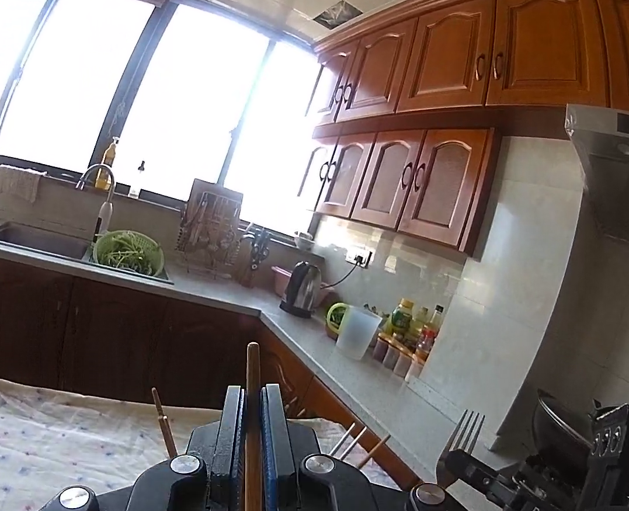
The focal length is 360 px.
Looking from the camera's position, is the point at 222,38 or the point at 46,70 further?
the point at 222,38

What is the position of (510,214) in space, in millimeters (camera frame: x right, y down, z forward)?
(599, -141, 975)

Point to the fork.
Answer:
(465, 435)

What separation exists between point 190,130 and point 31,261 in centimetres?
117.3

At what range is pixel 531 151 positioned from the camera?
0.940 meters

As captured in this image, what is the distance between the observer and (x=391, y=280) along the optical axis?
5.399 ft

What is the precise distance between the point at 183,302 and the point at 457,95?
3.926 feet

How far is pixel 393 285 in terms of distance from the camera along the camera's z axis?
5.343 feet

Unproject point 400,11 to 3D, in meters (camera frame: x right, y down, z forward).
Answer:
(0.436, -1.099, 1.326)

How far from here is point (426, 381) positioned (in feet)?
3.483

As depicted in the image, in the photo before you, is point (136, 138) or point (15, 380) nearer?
point (15, 380)

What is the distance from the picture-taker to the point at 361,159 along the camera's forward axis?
1584 mm

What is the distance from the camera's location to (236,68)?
1.890m

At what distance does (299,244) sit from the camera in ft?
7.017

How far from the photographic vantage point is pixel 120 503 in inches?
2.22

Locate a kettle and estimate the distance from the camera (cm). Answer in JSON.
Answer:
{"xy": [303, 287], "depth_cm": 153.6}

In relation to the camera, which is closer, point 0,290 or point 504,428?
point 504,428

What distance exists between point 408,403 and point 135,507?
1.010 metres

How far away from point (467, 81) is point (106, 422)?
4.277 feet

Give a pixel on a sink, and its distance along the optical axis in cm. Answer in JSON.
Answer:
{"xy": [45, 237], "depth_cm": 125.6}
